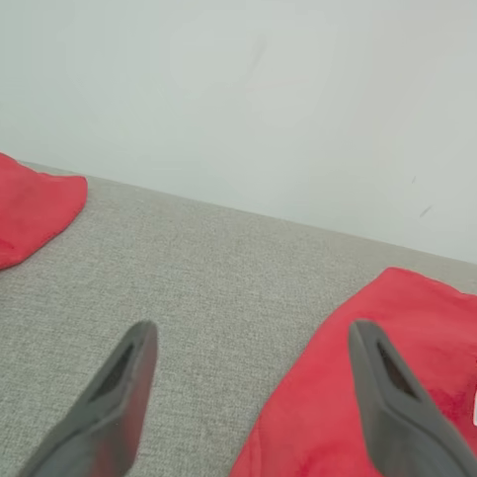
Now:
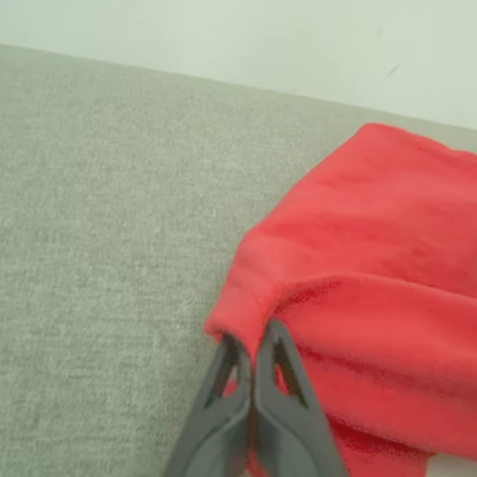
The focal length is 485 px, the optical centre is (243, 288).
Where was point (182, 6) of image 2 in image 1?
[249, 152]
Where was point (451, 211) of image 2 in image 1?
[449, 350]
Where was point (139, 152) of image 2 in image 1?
[204, 282]
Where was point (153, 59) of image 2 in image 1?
[221, 192]
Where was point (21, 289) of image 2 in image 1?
hidden
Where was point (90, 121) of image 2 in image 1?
[168, 254]
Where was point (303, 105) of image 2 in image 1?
[342, 244]
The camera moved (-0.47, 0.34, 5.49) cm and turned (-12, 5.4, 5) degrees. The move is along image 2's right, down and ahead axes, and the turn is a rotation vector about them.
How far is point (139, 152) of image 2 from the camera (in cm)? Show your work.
Same point in image 1: (204, 282)
Lens distortion: small
With the camera's turn undone = (204, 282) rotated by (12, -5.4, -5) degrees = (151, 184)
Parallax in y = 184 - 152 = 32 px
Pixels from centre = 184 - 288 = -104 px
Depth = (focal length · move down - pixels from centre · move ahead) / parallax = (485 · 0.34 - (-104) · 5.49) / 32 = (164.9 - (-570.96)) / 32 = 735.86 / 32 = 23.0 cm
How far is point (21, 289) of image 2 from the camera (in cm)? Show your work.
Same point in image 1: hidden, so can't triangulate
Estimated depth ≈ 15.8 cm
